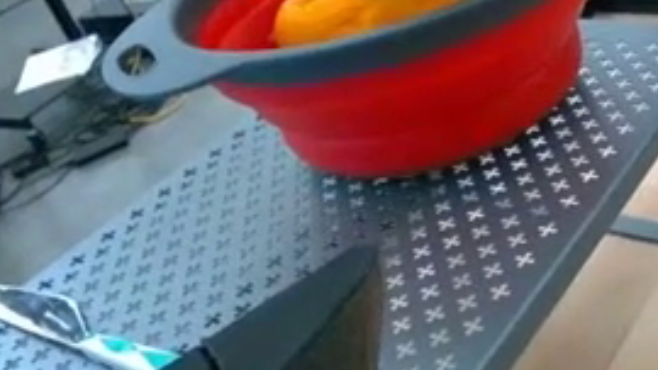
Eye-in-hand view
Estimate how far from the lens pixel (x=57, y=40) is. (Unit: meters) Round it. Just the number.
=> 3.71
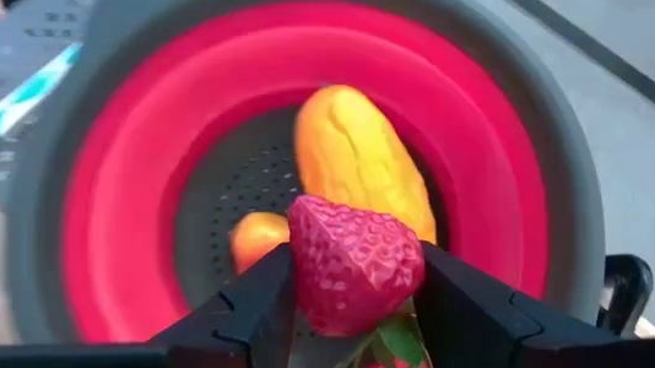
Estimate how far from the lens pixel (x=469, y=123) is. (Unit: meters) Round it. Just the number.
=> 0.18
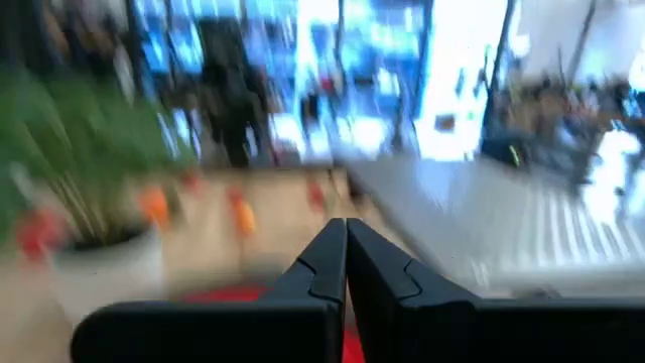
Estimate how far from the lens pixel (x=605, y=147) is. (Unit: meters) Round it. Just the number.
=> 2.88
